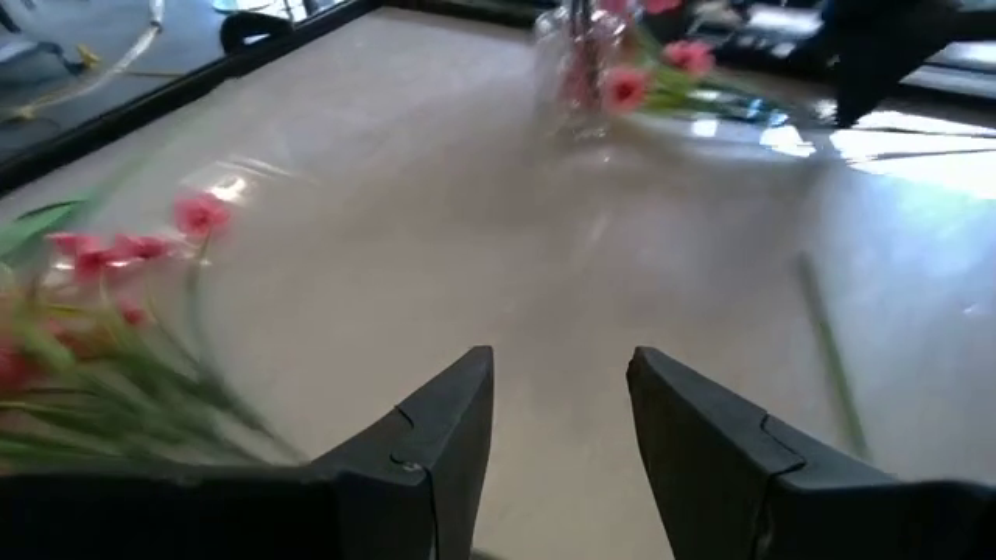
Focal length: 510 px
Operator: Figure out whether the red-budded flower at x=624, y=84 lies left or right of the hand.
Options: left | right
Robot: right
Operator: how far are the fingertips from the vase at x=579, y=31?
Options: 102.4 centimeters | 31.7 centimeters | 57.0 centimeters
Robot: 31.7 centimeters
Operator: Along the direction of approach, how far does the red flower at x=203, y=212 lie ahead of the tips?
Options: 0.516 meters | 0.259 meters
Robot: 0.259 meters
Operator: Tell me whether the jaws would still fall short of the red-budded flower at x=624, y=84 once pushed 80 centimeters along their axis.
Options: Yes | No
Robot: No
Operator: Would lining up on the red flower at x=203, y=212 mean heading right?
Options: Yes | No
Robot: No
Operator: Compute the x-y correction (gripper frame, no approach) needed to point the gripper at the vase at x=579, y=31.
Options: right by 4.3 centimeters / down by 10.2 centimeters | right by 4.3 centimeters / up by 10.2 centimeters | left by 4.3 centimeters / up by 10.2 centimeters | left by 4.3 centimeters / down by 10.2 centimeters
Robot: right by 4.3 centimeters / up by 10.2 centimeters
